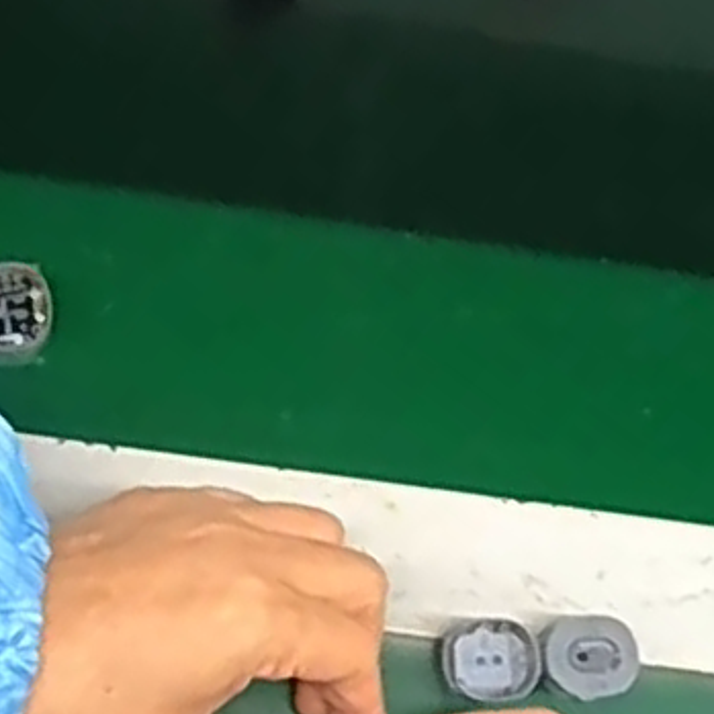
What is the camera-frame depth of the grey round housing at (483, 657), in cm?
39.2
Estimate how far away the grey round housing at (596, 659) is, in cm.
39.5
